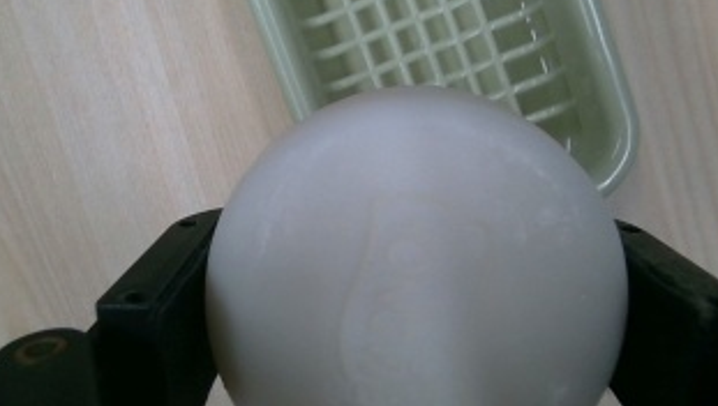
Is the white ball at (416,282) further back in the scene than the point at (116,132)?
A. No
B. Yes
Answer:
A. No
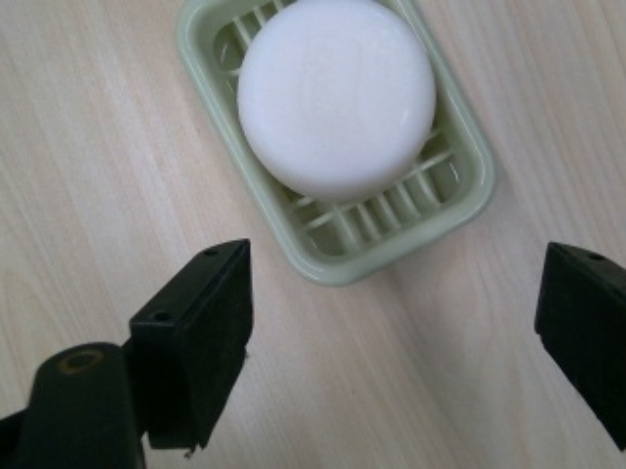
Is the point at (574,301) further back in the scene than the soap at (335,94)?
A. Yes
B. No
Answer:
B. No
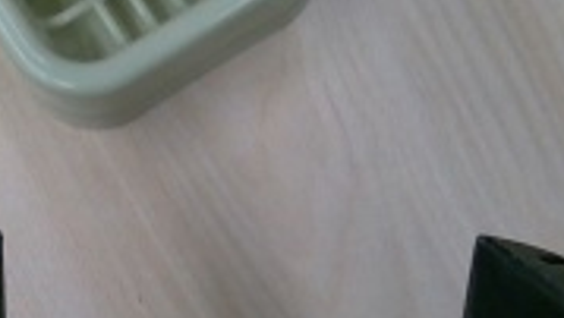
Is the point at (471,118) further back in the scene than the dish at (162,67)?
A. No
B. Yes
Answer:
B. Yes
